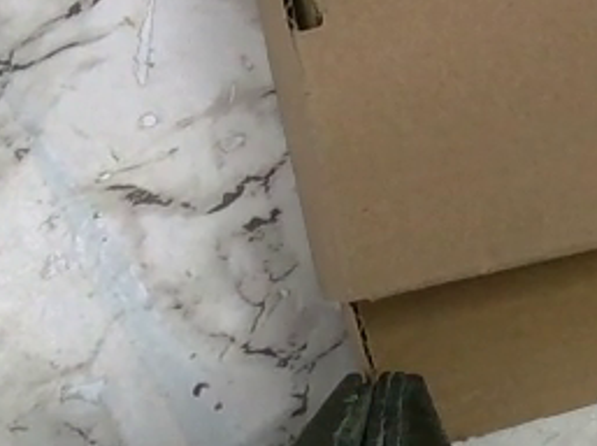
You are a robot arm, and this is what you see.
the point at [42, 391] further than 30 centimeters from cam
No.
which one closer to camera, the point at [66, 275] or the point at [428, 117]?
point at [428, 117]
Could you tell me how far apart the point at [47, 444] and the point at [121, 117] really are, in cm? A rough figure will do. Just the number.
6
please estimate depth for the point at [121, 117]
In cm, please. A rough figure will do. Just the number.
16
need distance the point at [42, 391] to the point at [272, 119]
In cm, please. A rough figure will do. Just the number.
6
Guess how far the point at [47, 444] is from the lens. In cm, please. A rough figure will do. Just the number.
16
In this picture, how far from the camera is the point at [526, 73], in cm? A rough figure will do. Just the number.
14
